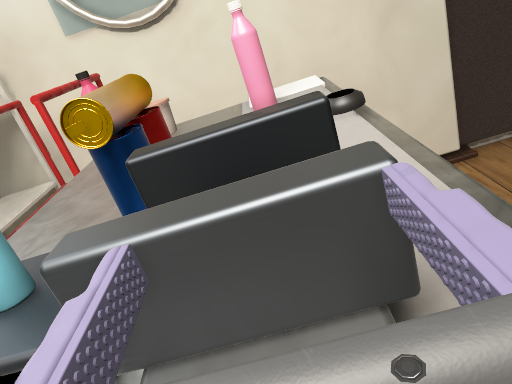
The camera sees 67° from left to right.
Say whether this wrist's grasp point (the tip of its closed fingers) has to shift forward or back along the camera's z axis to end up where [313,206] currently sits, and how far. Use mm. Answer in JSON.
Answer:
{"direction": "forward", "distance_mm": 43}

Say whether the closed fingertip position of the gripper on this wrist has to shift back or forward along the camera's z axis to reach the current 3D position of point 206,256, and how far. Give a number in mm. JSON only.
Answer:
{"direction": "forward", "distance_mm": 53}

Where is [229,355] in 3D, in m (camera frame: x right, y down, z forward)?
(-0.016, 0.097, 0.230)

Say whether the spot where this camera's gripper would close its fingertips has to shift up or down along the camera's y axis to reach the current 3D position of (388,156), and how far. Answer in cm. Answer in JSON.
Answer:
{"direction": "up", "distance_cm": 3.2}

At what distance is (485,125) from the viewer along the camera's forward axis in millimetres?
1957

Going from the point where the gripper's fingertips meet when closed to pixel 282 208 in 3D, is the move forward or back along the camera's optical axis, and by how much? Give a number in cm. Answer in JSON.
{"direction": "forward", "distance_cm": 4.3}

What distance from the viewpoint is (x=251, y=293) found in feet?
0.709

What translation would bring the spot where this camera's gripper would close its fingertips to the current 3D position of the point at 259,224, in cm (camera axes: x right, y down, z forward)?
(0.1, 0.3, 4.6)

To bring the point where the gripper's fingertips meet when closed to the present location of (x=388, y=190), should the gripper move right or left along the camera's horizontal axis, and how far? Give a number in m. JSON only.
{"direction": "right", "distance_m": 0.047}

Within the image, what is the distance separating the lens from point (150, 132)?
601 mm

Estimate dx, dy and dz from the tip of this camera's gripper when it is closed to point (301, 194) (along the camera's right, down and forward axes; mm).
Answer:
(22, -13, 41)

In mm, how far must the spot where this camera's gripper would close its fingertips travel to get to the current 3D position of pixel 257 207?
44

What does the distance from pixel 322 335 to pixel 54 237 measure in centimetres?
53.5

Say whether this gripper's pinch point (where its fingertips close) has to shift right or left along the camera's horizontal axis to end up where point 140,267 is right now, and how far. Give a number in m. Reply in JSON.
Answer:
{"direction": "left", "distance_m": 0.048}

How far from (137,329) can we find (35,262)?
0.275 meters

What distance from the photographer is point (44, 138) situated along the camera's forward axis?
6.192ft

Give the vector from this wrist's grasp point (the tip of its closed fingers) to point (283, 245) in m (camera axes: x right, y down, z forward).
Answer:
(0.013, 0.014, 0.052)

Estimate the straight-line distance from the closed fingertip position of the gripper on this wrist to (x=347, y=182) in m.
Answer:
0.062

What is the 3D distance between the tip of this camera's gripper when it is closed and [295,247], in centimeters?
5.8

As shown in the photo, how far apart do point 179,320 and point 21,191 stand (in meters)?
2.036
